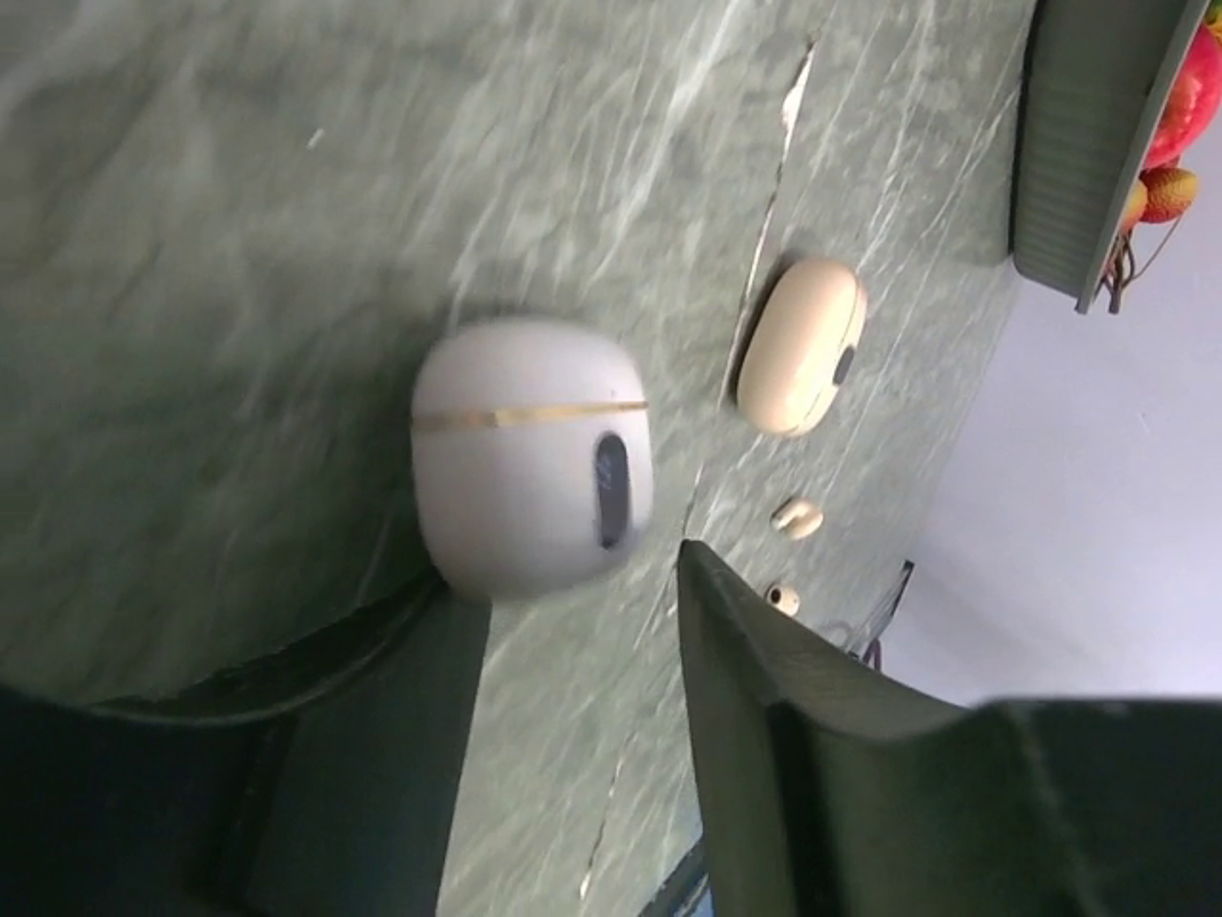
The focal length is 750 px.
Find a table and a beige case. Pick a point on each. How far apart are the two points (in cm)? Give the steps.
Table: pixel (230, 190), depth ≈ 8.4 cm
Beige case: pixel (800, 344), depth ≈ 20.5 cm
Offset across the image ≈ 9.5 cm
Depth offset = 20.5 - 8.4 = 12.1 cm
Distance = √(offset across the image² + depth offset²) = √(9.5² + 12.1²) = 15.4 cm
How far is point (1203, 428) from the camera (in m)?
0.665
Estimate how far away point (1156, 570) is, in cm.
71.7
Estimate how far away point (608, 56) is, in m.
0.124
